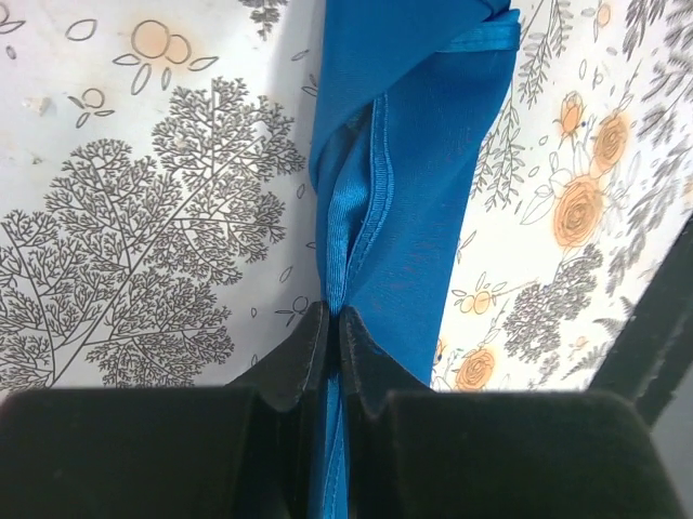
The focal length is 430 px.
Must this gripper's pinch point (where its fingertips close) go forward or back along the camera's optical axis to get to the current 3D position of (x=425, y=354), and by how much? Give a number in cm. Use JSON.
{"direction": "forward", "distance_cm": 4.1}

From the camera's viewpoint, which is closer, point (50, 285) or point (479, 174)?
point (50, 285)

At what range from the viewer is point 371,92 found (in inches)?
5.13

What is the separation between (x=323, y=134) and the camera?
0.134 meters

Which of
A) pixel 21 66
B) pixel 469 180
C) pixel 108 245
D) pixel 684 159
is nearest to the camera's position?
pixel 21 66

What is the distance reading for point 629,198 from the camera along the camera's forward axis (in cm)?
25.4

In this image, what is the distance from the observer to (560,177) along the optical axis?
0.725 feet

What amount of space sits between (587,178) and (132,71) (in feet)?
0.738

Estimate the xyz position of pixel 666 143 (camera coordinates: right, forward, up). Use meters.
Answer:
(0.199, 0.254, 0.073)

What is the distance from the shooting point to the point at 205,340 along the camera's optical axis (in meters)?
0.160

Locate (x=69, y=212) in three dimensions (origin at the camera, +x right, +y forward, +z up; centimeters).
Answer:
(-8.2, 12.9, 1.6)

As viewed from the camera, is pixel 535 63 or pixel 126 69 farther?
pixel 535 63

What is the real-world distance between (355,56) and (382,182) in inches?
1.58

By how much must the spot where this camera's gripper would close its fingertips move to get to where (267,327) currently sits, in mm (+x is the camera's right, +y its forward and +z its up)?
(-27, 21, -8)

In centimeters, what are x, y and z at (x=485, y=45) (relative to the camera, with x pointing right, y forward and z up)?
(5.2, 14.7, 7.6)

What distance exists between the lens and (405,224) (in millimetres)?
160

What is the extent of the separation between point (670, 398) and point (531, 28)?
1.133 ft

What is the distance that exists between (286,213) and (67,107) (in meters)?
0.075

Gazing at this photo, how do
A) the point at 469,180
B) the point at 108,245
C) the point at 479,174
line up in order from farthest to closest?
the point at 479,174, the point at 469,180, the point at 108,245

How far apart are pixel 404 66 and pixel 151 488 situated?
0.441 ft

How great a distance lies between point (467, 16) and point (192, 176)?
0.105 metres

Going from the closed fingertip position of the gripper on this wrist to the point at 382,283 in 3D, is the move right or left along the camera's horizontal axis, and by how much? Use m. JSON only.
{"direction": "right", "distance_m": 0.019}

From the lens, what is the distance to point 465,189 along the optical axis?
174 millimetres

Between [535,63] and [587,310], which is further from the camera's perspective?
[587,310]

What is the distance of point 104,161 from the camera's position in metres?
0.129

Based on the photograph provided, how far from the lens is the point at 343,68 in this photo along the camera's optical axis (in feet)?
0.432

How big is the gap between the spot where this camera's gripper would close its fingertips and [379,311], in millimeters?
29
